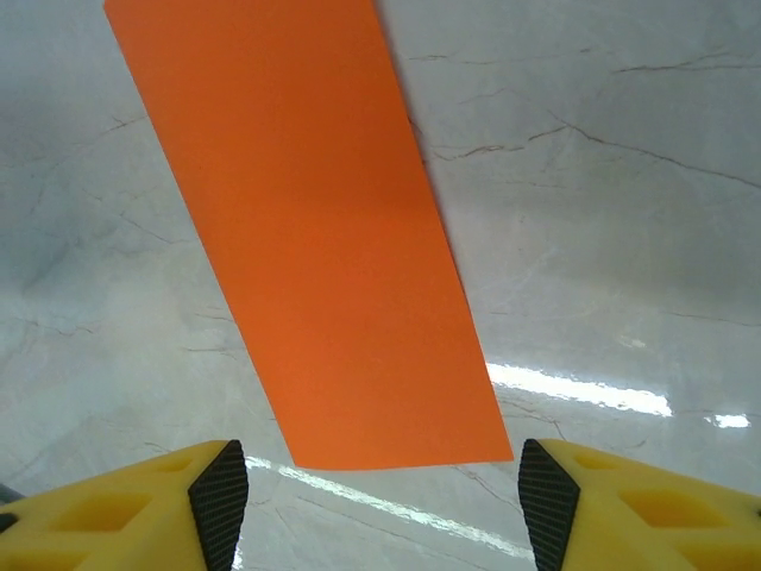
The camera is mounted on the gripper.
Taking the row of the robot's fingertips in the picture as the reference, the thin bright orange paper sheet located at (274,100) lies above it.
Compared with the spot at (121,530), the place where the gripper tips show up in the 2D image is higher.
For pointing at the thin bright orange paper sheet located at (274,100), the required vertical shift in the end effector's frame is up.
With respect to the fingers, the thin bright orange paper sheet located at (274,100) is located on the left.
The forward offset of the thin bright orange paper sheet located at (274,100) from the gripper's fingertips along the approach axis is 9.9 centimeters.
